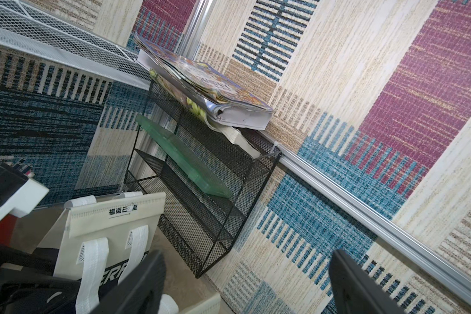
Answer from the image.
1. Q: lateral offset of the white strip @ (95, 249) from the end effector's fingertips. Reply in plain English.
It comes to 170mm to the left.
2. distance from camera to the white strip @ (95, 249)? Reply in plain English.
241mm or so.
